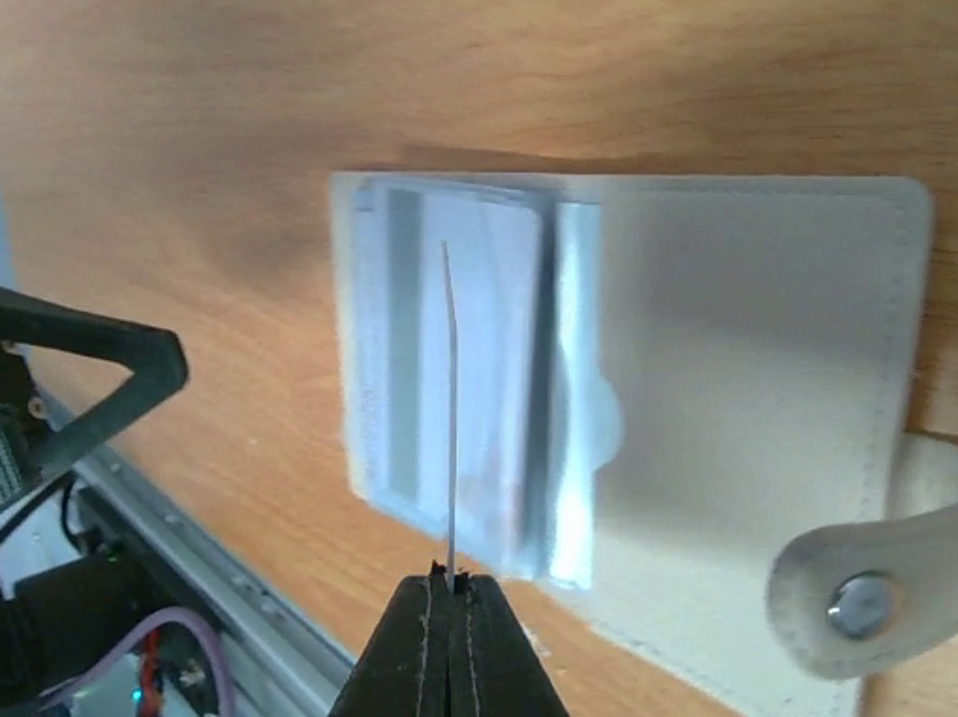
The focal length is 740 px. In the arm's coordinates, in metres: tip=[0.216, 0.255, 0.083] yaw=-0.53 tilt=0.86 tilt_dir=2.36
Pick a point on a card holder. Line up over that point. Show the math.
Card holder: at (735, 507)
Where the gripper would land: (719, 468)
Error right in the picture ≈ 0.004 m
Error up in the picture ≈ -0.007 m
Picture right, in the arm's axes = (cos(yaw), sin(yaw)) = (cos(-0.53), sin(-0.53)) = (0.863, -0.506)
Picture up, in the arm's axes = (-sin(yaw), cos(yaw)) = (0.506, 0.863)
Move = error right × picture right + error up × picture up = 0.004 × (0.863, -0.506) + (-0.007) × (0.506, 0.863) = (0.000, -0.008) m
Goal = tip + move = (0.216, 0.255) + (0.000, -0.008) = (0.216, 0.247) m
Length of the move = √(0.000² + (-0.008)²) = 0.008 m
Lined up before the move (within 0.02 m)? 0.008 < 0.02, so yes
